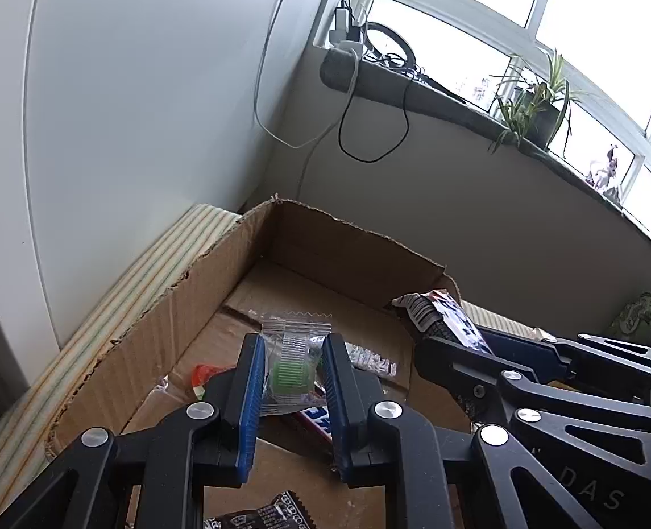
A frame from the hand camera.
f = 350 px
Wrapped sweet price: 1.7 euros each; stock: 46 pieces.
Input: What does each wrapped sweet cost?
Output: 1.7 euros
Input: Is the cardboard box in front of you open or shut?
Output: Open at the top
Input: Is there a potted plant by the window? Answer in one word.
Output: Yes
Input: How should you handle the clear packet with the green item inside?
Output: Grip it gently by its sides so you don't crush the contents or tear the wrapper.
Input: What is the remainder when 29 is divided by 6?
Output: The remainder is 5, because 6 times 4 is 24 and 29 minus 24 is 5.
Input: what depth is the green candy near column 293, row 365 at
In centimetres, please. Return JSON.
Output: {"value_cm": 12.0}
